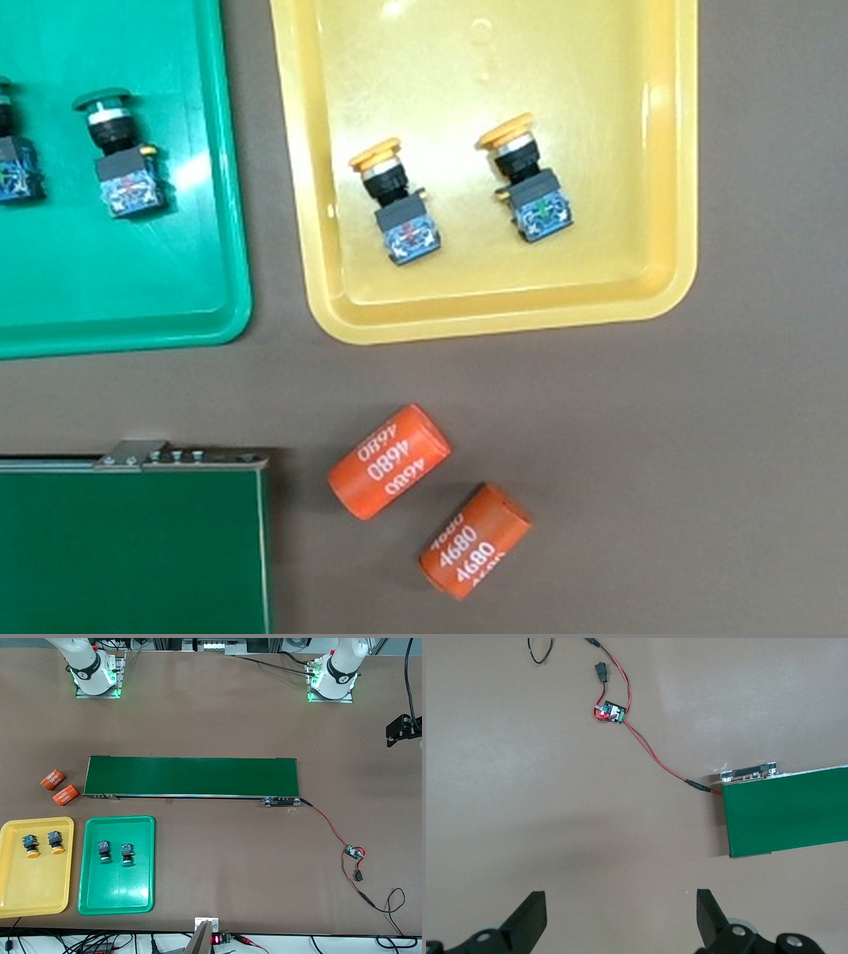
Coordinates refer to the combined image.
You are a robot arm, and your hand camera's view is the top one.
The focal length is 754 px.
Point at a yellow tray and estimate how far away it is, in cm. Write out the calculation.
Location: (491, 302)
Edges: (289, 150), (697, 150)
Span in the image = 697 - 289 = 408 px
Actual span ≈ 26.9 cm
Depth = focal length · actual span / span in the image = 754 · 26.9 / 408 = 49.7 cm
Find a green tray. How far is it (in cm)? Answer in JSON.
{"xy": [45, 302], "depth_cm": 54.0}
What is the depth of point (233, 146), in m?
0.496
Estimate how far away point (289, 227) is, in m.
0.528
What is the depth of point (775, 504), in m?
0.575
